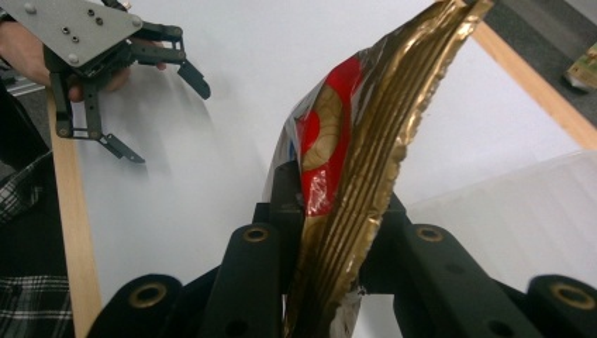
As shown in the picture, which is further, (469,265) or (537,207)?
(537,207)

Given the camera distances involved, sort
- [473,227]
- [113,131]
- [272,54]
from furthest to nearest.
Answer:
[272,54] > [113,131] > [473,227]

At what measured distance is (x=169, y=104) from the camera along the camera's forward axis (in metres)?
0.348

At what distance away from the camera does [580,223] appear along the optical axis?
29.4cm

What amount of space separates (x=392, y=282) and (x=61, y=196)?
1.118ft

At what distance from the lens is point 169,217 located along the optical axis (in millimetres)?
293

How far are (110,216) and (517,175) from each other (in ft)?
1.352

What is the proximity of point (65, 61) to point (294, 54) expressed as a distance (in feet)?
0.787

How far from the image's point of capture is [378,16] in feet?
1.378

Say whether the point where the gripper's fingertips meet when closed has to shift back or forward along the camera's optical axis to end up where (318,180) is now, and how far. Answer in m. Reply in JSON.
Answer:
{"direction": "back", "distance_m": 0.035}

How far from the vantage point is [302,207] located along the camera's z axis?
0.258 ft

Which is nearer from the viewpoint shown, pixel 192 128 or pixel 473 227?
pixel 473 227

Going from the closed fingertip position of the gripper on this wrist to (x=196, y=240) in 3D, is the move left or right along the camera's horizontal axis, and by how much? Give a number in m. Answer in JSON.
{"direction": "left", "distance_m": 0.103}

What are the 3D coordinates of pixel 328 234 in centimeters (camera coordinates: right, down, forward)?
(0.7, 1.5, 7.1)

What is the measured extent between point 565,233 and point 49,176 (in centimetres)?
58.6

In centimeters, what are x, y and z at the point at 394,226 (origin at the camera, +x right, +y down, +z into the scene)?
(2.5, 1.5, 7.8)

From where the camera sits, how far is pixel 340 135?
7.7cm

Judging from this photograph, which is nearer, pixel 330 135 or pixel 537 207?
pixel 330 135

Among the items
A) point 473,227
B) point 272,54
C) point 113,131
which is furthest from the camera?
point 272,54

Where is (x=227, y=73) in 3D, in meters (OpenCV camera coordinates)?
(-0.085, -0.114, 0.369)

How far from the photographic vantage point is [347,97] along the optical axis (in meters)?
0.079

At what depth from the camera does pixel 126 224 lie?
28.9 cm

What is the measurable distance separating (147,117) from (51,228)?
0.179 meters

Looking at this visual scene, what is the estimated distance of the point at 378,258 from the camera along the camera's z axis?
8.0 centimetres

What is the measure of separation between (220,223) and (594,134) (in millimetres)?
445

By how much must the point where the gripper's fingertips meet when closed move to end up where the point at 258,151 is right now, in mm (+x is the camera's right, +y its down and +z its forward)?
(-51, -25, 213)

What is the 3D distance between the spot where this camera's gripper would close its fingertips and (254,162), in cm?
21.5
